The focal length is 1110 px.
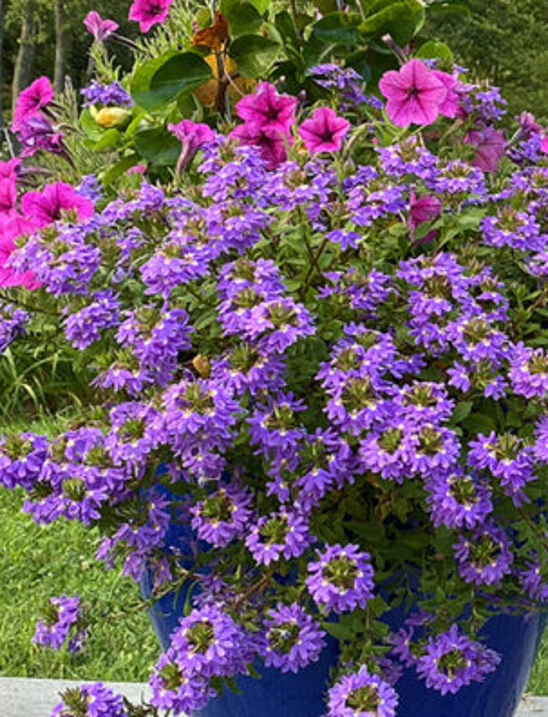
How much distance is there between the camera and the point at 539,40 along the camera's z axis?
12.0 m

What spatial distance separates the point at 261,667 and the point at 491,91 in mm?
883

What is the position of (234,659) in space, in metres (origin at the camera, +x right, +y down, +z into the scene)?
(-0.05, 0.35, 1.28)

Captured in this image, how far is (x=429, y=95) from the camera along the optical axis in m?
1.52

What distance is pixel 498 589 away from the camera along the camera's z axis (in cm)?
141

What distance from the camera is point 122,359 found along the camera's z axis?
52.9 inches

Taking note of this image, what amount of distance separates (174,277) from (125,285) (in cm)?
19

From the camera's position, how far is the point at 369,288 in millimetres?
1331

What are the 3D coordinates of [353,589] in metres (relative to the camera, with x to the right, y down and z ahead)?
(0.09, 0.26, 1.23)

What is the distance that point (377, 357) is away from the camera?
4.15 feet

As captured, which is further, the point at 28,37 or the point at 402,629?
the point at 28,37

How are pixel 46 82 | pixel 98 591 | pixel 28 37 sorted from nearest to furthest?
pixel 46 82
pixel 98 591
pixel 28 37

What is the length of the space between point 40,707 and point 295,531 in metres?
1.16

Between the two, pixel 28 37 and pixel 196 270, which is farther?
pixel 28 37

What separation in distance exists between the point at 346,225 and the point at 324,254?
57 millimetres

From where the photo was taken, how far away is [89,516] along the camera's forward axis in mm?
1328

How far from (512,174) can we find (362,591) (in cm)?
71

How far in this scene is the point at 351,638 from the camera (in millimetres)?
1343

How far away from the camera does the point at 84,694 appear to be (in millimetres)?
1401

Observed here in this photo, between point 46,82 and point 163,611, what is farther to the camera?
point 46,82

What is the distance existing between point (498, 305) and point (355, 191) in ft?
0.76

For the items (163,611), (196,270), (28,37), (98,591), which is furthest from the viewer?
(28,37)

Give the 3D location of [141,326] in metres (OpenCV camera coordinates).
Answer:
(-0.16, -0.04, 1.32)
